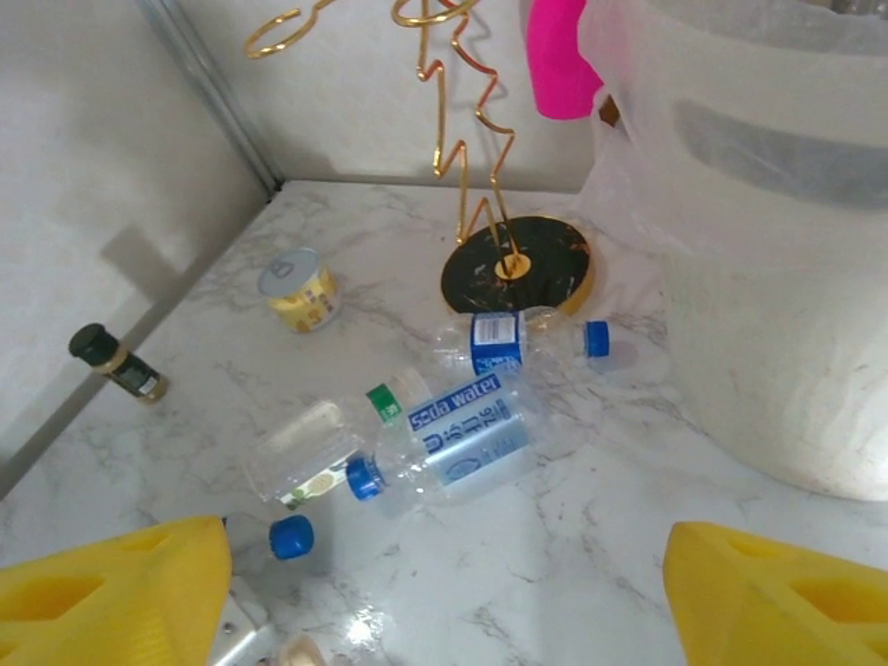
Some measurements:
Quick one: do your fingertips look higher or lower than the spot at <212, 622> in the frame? higher
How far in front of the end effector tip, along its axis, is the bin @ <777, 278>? 14.8 cm
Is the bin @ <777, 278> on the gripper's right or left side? right
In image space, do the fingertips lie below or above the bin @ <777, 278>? below
